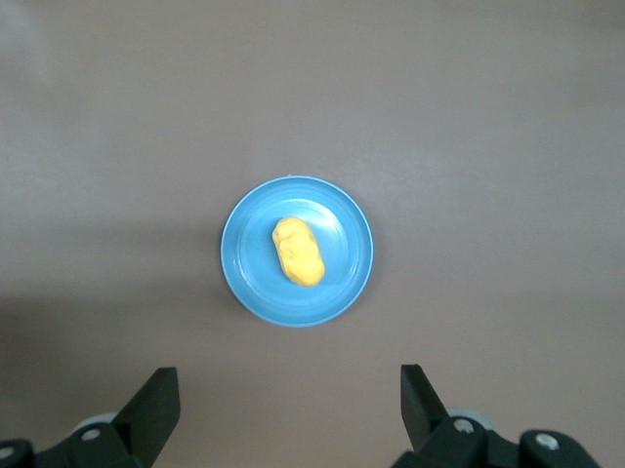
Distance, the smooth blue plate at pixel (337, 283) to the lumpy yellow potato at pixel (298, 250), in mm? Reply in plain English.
It comes to 88 millimetres.
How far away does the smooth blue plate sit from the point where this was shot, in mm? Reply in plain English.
511 millimetres.
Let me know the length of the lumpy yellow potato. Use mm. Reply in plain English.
I'd guess 89 millimetres.
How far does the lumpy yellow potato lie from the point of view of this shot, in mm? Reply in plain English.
The camera is 457 millimetres from the lumpy yellow potato.
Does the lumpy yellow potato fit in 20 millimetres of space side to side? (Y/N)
N
